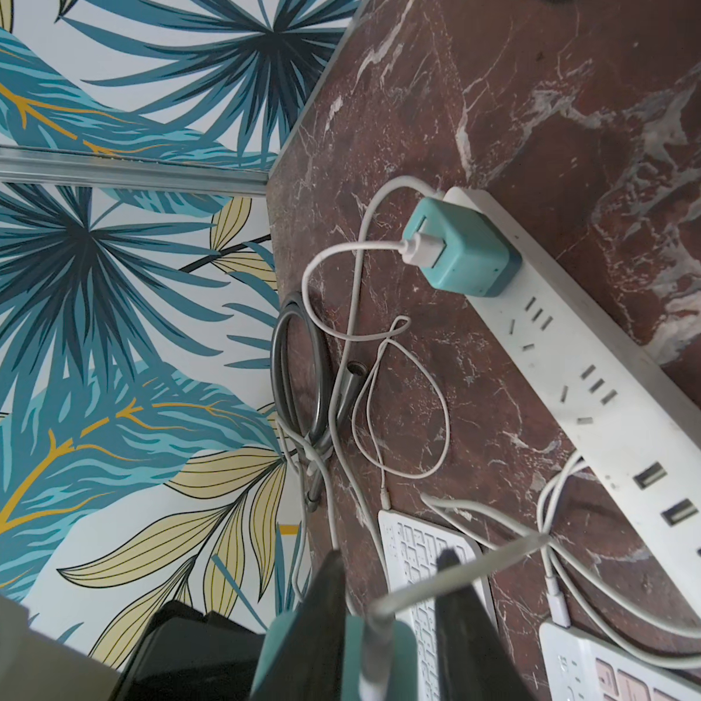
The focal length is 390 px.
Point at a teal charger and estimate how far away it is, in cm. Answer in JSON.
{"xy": [476, 266], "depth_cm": 18.0}
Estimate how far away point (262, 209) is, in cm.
72.9
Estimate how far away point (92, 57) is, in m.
0.41
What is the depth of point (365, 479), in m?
0.44
